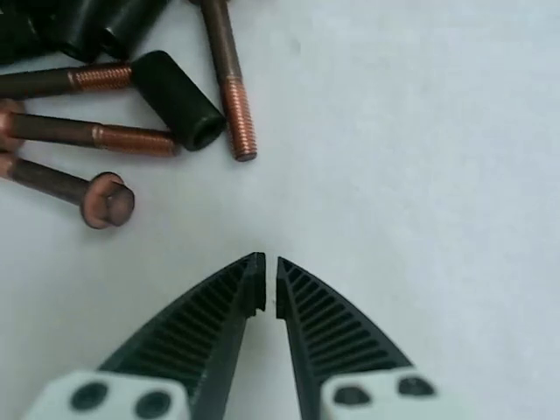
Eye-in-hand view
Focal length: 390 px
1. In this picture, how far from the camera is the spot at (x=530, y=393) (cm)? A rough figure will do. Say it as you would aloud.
thirteen centimetres
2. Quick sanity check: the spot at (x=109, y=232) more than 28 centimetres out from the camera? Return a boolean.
false
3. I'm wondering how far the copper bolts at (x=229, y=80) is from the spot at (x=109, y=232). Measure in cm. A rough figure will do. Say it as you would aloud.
seven centimetres
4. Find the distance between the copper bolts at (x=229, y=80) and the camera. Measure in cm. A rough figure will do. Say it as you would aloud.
fifteen centimetres
